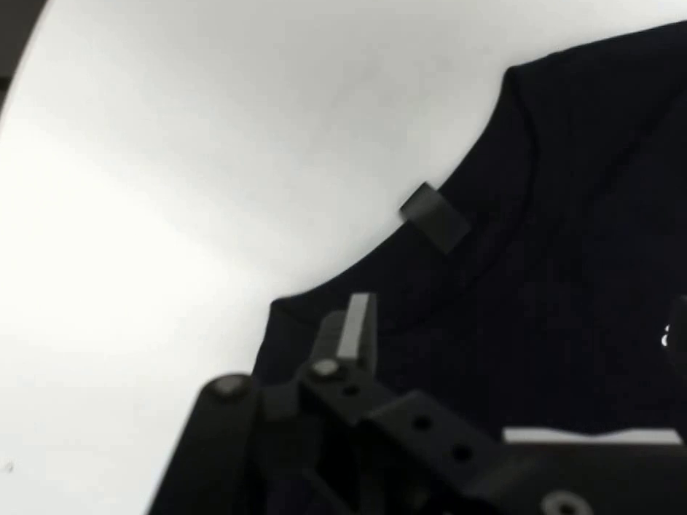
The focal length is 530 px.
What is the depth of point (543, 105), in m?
0.300
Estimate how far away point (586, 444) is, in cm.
9.6
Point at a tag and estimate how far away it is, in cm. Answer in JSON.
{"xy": [436, 221], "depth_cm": 30.5}
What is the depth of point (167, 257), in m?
0.285
